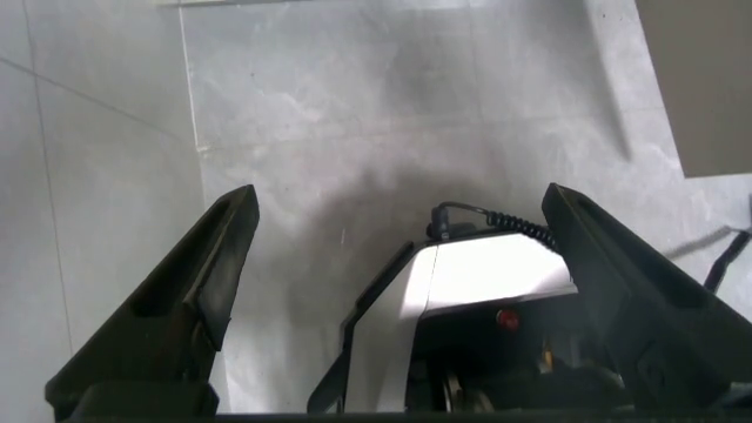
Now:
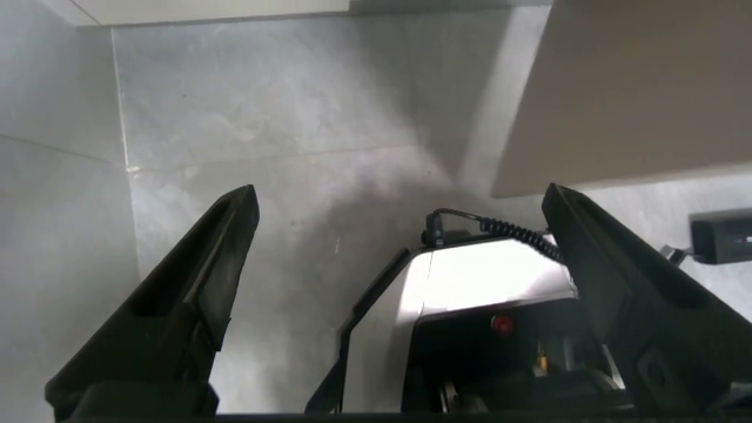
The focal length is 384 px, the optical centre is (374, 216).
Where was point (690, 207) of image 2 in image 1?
[749, 187]
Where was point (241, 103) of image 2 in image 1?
[307, 83]
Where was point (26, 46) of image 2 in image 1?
[123, 21]
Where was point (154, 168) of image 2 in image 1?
[222, 148]
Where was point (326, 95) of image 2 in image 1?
[391, 75]
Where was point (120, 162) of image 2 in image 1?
[191, 141]
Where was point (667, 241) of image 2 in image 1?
[727, 221]
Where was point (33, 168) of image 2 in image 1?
[131, 142]
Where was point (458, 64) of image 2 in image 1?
[521, 43]
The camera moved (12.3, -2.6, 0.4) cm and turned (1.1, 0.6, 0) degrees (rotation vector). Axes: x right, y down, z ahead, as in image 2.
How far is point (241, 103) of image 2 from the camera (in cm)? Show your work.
Match in image 1: (307, 83)
Lens distortion: small
Corrected for the turn = (307, 83) rotated by (-1.1, -0.6, 0) degrees = (303, 91)
Shift in x = 303 - 241 = 62 px
Pixels from centre = 303 - 374 = -71 px
Depth = (focal length * move right - pixels from centre * move ahead) / shift = (384 * 12.3 - (-71) * 0.4) / 62 = (4723.2 - (-28.4)) / 62 = 4751.6 / 62 = 76.6 cm
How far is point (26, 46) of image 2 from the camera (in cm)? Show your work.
Match in image 1: (123, 21)
Lens distortion: small
Corrected for the turn = (123, 21) rotated by (-1.1, -0.6, 0) degrees = (120, 29)
Shift in x = 120 - 26 = 94 px
Pixels from centre = 120 - 374 = -254 px
Depth = (focal length * move right - pixels from centre * move ahead) / shift = (384 * 12.3 - (-254) * 0.4) / 94 = (4723.2 - (-101.6)) / 94 = 4824.8 / 94 = 51.3 cm
